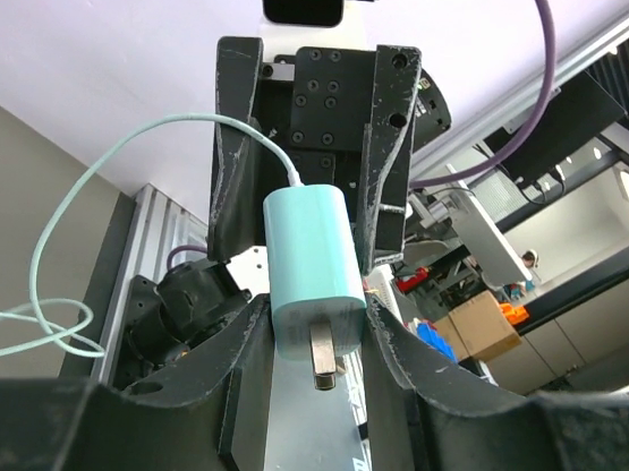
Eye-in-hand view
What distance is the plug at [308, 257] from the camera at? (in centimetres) 12.7 centimetres
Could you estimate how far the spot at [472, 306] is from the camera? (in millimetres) 4080 millimetres
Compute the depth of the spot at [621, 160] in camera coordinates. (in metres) 4.270 metres
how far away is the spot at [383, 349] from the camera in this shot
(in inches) 3.7 inches
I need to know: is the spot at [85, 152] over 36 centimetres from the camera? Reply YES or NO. YES
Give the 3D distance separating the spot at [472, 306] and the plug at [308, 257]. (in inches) 167.9 inches
